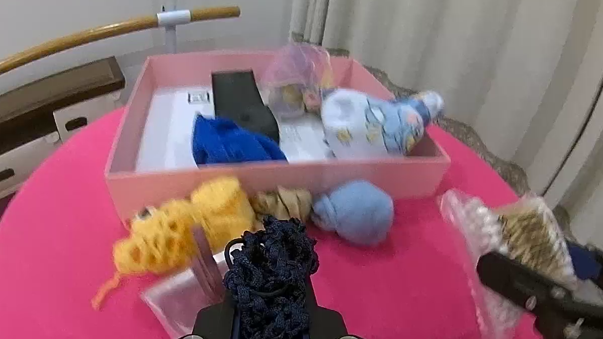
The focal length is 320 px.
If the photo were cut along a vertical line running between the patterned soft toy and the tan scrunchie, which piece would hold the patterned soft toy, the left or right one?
right

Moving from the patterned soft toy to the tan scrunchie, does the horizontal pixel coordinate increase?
no

